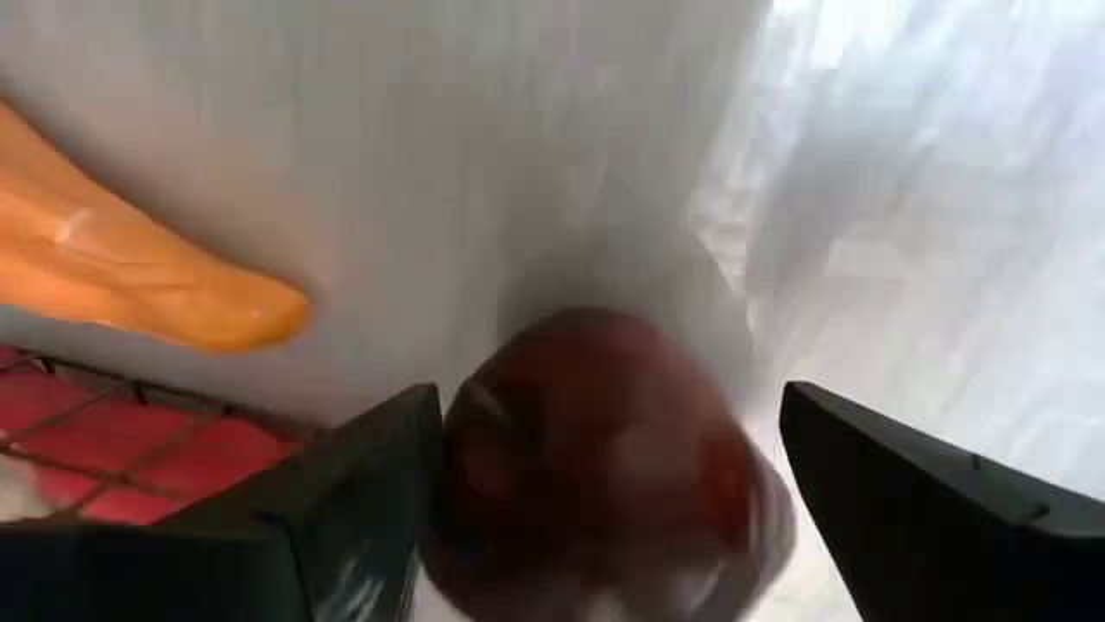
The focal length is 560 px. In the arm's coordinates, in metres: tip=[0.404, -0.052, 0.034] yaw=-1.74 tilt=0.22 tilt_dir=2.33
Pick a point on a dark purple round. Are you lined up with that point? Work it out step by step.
Dark purple round: at (603, 467)
Where the gripper would land: (612, 410)
Offset right in the image ≈ -0.001 m
Offset up in the image ≈ 0.002 m
Image right, in the arm's axes = (cos(yaw), sin(yaw)) = (cos(-1.74), sin(-1.74)) = (-0.168, -0.986)
Image up, in the arm's axes = (-sin(yaw), cos(yaw)) = (0.986, -0.168)
Move = offset right × image right + offset up × image up = -0.001 × (-0.168, -0.986) + 0.002 × (0.986, -0.168) = (0.002, 0.001) m
Target = tip + move = (0.404, -0.052) + (0.002, 0.001) = (0.406, -0.051) m
Distance to move = √(0.002² + 0.001²) = 0.002 m
Lined up (within 0.02 m)? 0.002 < 0.02, so yes
